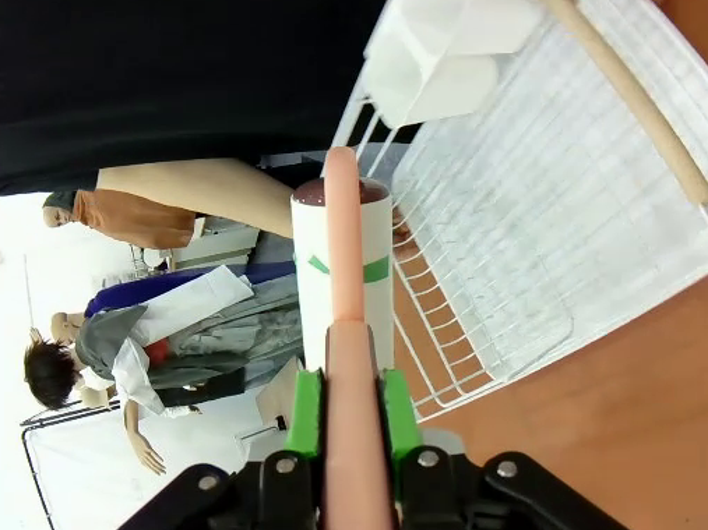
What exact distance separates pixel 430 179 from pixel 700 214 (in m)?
0.398

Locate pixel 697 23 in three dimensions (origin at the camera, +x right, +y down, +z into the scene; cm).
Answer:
(26.8, -19.3, 29.9)

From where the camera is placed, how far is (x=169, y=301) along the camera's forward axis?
1.721m

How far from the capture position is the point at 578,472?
0.512 m

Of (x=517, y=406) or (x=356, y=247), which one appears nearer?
(x=356, y=247)

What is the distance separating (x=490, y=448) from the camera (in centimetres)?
66.4

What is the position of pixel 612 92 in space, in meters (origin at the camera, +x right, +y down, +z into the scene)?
(0.227, -0.154, 0.389)

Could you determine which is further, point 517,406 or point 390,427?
point 517,406

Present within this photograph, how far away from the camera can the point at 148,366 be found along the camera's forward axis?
1613mm

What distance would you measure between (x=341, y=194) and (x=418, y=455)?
0.100m

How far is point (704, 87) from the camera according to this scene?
0.298m

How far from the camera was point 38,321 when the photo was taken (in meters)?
3.259

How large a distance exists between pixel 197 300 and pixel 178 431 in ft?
5.462

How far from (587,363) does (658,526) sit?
199 millimetres

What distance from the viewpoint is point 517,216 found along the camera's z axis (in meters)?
0.545

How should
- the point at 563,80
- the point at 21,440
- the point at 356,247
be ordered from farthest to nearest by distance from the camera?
the point at 21,440, the point at 563,80, the point at 356,247

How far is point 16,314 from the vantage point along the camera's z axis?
3.219 metres

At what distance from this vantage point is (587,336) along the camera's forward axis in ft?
1.526

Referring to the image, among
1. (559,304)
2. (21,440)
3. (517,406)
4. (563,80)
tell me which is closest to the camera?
(563,80)

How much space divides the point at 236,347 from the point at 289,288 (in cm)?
31.6

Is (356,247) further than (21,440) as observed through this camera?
No

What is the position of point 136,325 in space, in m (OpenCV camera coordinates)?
(-0.748, 0.205, 1.620)

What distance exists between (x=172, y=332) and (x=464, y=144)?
138.2 cm
